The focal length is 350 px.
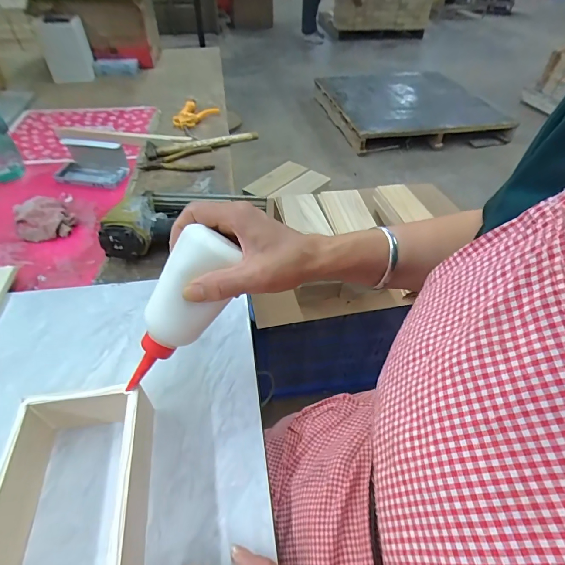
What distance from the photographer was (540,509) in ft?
0.393

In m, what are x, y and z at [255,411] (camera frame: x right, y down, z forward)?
(-0.028, 0.133, 0.360)

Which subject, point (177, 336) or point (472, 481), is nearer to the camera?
point (472, 481)

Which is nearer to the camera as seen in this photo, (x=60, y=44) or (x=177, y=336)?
(x=177, y=336)

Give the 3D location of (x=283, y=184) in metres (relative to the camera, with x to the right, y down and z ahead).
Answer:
(0.004, -0.370, 1.319)

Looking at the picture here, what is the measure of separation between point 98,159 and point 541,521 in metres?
0.800

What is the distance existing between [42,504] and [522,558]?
0.350m

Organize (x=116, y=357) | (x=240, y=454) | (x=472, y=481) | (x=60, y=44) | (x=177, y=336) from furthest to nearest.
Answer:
(x=60, y=44) > (x=116, y=357) > (x=240, y=454) > (x=177, y=336) > (x=472, y=481)

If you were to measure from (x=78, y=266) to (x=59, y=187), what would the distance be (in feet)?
0.840

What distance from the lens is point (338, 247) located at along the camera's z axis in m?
0.306

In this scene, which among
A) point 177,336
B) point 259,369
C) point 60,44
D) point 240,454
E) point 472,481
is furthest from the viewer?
point 60,44

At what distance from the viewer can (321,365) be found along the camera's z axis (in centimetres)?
97.8

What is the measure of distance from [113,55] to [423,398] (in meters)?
1.407

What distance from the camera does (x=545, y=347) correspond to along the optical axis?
0.133 m

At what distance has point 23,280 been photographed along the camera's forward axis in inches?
20.23

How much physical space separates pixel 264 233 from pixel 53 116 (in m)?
0.900

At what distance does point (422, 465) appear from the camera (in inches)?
5.92

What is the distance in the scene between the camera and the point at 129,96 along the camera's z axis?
1.086 meters

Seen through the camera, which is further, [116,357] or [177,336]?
[116,357]

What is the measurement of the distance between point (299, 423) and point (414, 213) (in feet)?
2.550

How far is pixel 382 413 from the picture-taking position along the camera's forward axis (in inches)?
7.50

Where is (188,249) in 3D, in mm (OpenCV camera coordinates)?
(-73, -26, 274)

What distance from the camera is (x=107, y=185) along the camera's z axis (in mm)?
664
